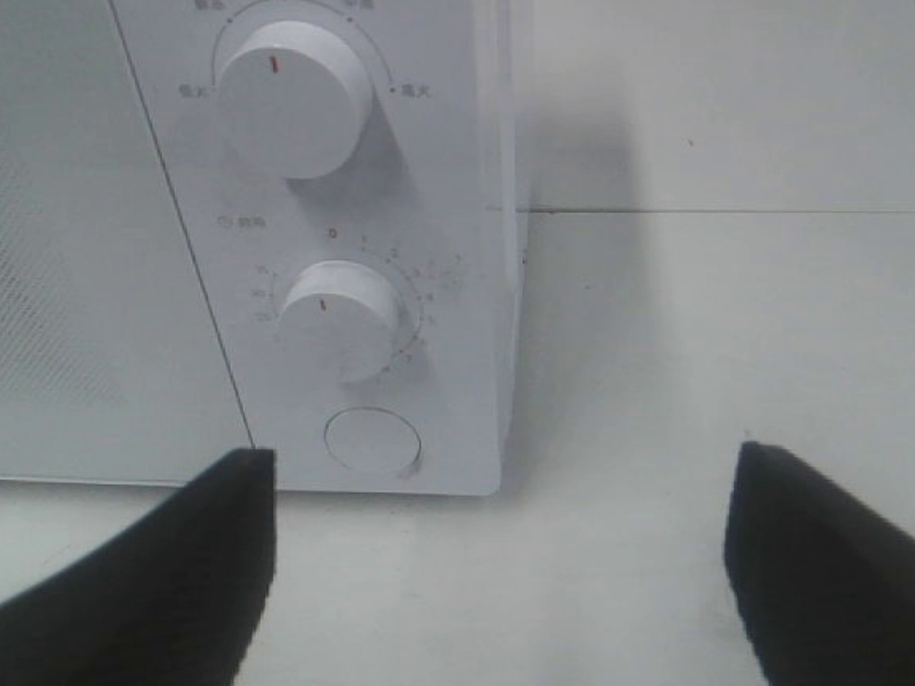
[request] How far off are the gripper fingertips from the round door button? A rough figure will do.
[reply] approximately 18 centimeters
